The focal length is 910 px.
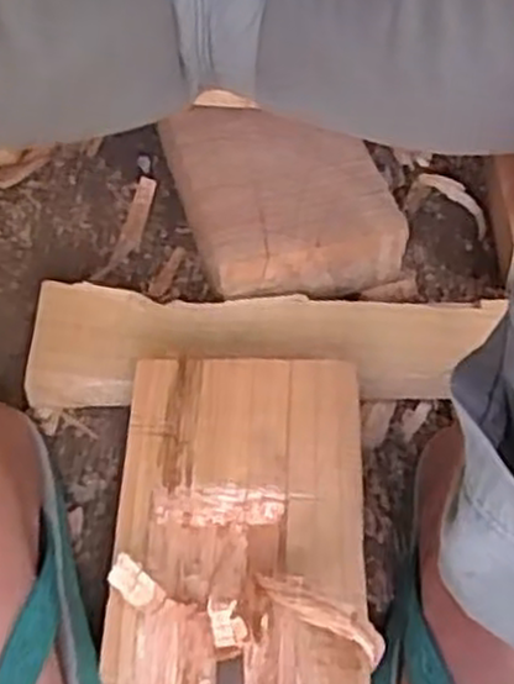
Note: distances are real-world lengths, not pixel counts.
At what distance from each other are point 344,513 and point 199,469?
74mm

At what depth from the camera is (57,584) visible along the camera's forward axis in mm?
438

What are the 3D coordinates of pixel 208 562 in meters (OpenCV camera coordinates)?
(-0.024, 0.107, 0.462)

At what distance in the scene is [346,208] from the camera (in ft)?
1.81

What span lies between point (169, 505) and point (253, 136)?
0.25m

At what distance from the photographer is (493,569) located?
1.053ft

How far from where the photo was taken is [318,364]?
1.614 feet

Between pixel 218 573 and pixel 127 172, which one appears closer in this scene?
pixel 218 573

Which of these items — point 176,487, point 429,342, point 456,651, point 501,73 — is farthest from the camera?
point 429,342

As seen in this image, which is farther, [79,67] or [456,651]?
[456,651]

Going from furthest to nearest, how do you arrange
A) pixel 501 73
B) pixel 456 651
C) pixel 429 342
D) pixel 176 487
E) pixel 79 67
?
pixel 429 342 → pixel 176 487 → pixel 456 651 → pixel 79 67 → pixel 501 73

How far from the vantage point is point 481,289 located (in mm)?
601

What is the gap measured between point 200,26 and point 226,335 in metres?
0.19

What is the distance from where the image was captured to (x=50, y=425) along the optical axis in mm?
541

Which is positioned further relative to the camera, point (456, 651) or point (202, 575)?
point (202, 575)

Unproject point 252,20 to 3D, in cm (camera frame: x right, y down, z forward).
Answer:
(-0.2, -13.8, 37.9)

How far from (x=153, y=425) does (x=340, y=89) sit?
0.669 feet

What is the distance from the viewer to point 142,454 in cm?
46.3

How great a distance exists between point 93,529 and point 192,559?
7.5 cm

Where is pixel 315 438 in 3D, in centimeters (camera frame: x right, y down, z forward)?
(3.0, 4.8, 47.2)

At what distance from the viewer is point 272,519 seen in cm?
46.1

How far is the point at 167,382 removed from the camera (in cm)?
48.2

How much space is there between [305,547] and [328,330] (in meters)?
0.14
